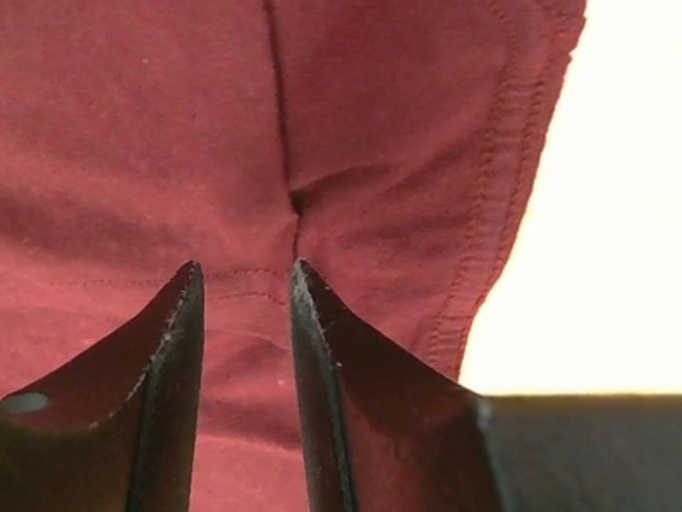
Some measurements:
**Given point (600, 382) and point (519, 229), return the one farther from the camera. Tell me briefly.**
Out of point (600, 382) and point (519, 229), the one further from the camera is point (600, 382).

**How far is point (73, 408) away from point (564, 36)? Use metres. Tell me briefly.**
A string stretched from point (73, 408) to point (564, 36) would measure 0.114 meters.

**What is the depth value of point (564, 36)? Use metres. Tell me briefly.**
Point (564, 36) has a depth from the camera of 0.134 meters.

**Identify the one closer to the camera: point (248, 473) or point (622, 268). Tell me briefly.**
Out of point (248, 473) and point (622, 268), closest to the camera is point (622, 268).

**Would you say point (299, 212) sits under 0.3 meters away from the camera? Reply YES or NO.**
YES

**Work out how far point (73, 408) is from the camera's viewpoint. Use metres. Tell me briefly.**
From the viewpoint of this photo, point (73, 408) is 0.070 meters away.

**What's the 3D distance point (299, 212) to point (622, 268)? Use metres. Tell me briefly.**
A straight line from point (299, 212) to point (622, 268) would be 0.078 meters long.

